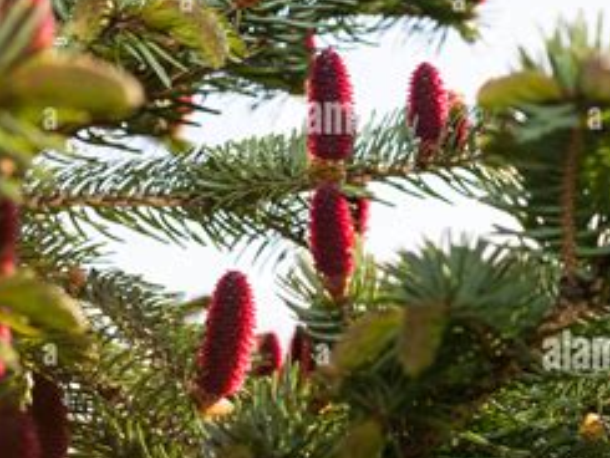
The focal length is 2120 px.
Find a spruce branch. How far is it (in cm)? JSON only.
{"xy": [237, 185], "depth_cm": 86.0}
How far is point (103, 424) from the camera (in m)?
0.81
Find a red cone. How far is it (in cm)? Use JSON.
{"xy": [227, 339], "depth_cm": 72.1}
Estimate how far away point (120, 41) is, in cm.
80.5
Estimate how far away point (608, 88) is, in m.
0.58
